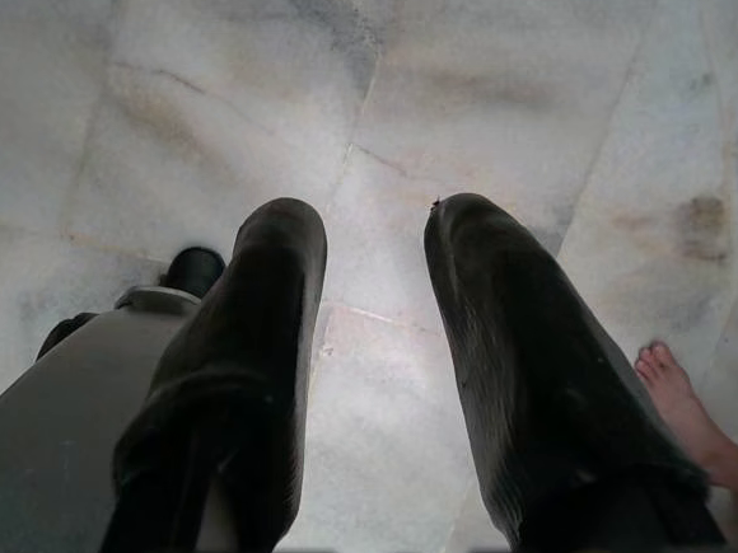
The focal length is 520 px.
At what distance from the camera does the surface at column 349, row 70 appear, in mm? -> 611 mm
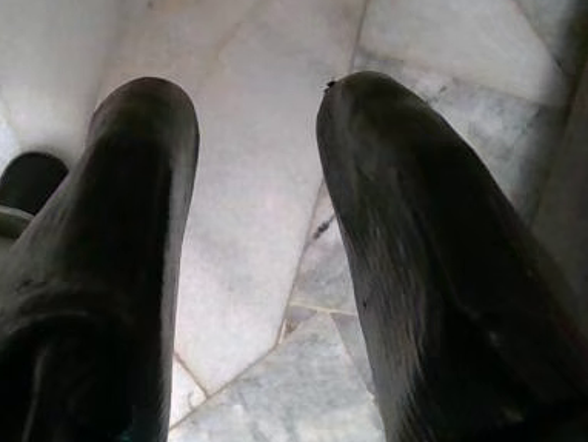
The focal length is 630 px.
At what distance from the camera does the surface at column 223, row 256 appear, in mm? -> 652 mm
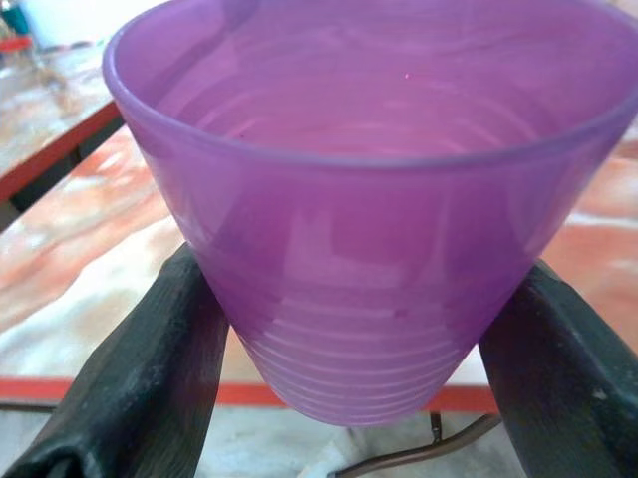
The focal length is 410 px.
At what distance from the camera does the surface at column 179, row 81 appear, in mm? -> 69 mm
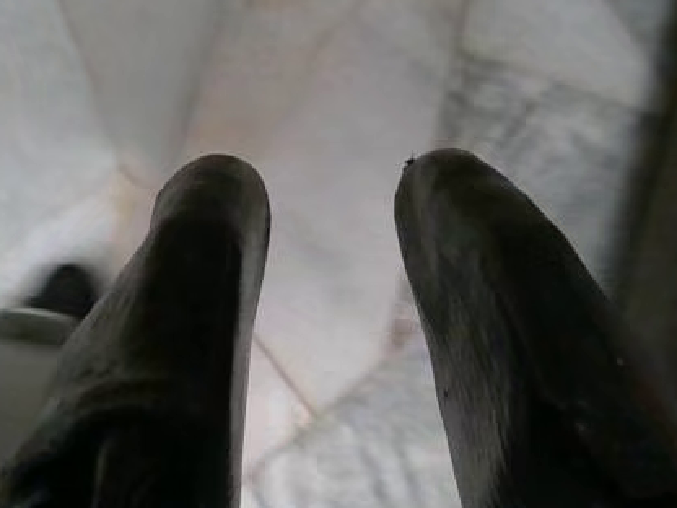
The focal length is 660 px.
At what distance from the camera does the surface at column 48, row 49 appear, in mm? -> 578 mm
